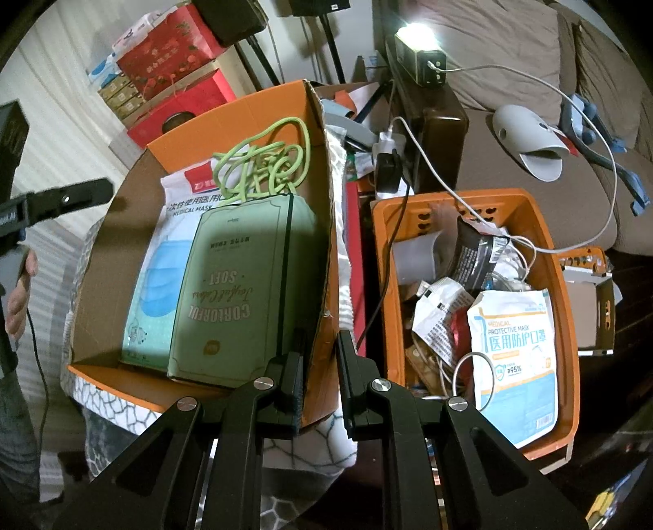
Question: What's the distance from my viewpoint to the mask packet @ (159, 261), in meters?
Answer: 0.245 meters

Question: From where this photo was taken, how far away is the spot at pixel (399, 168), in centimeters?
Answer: 38.7 centimeters

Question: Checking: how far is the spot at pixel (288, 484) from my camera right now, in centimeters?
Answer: 16.1 centimeters

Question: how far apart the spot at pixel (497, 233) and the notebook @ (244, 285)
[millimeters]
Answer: 268 millimeters

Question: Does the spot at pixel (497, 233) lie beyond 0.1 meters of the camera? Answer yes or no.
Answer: yes

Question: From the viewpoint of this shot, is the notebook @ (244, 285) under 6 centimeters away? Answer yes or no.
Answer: no

